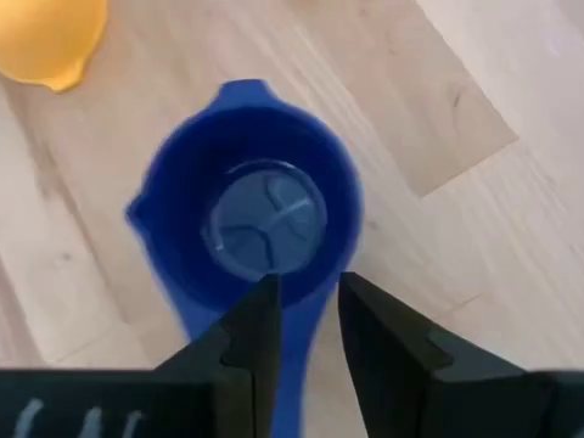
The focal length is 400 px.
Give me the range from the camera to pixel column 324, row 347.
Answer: 163 mm
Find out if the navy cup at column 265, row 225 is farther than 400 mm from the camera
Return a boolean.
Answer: False
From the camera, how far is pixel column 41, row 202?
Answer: 184 mm
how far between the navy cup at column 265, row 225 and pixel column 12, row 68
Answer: 143 mm
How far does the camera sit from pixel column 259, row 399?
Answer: 64 mm
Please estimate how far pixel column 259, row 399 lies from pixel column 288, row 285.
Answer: 82 mm
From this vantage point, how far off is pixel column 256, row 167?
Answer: 164 mm
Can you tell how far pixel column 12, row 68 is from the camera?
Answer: 180 mm
